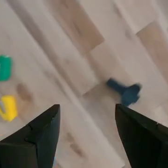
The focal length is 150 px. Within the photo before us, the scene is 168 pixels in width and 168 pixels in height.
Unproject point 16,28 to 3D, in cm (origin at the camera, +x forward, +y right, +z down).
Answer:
(22.6, -10.3, -8.6)

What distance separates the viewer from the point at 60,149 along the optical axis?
257mm

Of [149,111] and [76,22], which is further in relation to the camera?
[149,111]

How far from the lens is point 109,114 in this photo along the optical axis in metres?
0.253

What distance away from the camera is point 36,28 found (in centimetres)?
22.8

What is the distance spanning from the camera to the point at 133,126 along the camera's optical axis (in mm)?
81

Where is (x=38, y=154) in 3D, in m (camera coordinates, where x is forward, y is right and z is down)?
(0.061, -0.019, 0.029)

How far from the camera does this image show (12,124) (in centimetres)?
24.6

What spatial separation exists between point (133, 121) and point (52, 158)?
0.049 meters

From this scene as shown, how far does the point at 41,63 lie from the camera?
236mm

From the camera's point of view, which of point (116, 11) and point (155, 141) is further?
point (116, 11)

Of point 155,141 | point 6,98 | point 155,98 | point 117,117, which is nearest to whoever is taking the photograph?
point 155,141

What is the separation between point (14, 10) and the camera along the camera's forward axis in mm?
223

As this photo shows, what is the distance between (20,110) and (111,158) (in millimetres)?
174

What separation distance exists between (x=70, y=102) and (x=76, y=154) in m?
0.093

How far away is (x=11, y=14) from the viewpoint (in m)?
0.223
